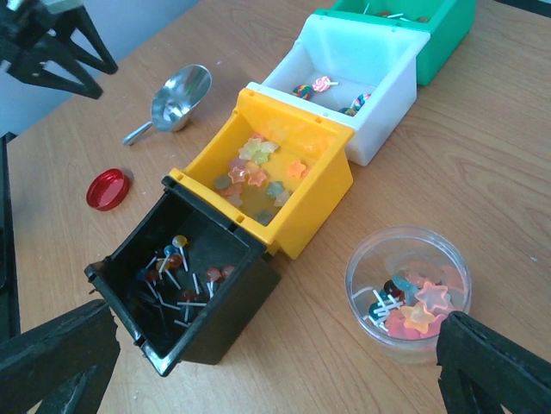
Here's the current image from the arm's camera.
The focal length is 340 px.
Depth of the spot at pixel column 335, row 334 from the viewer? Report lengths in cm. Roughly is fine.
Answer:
28 cm
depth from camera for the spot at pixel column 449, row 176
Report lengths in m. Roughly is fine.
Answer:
0.31 m
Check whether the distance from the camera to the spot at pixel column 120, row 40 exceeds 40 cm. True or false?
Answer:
true
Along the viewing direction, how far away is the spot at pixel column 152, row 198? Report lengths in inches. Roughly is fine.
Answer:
17 in
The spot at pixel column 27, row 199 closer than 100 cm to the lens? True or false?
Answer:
true
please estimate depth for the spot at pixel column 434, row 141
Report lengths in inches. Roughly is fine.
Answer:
13 in
